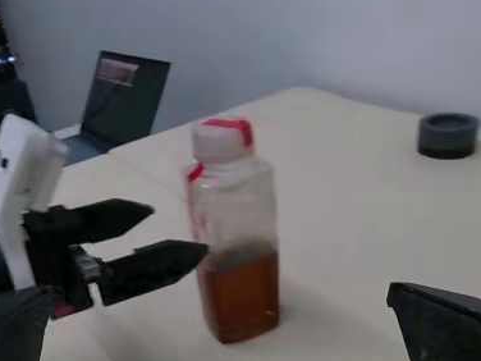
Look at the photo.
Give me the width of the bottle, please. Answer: 0.056m
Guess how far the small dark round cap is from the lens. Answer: 0.589m
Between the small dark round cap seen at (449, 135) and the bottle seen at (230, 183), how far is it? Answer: 0.412m
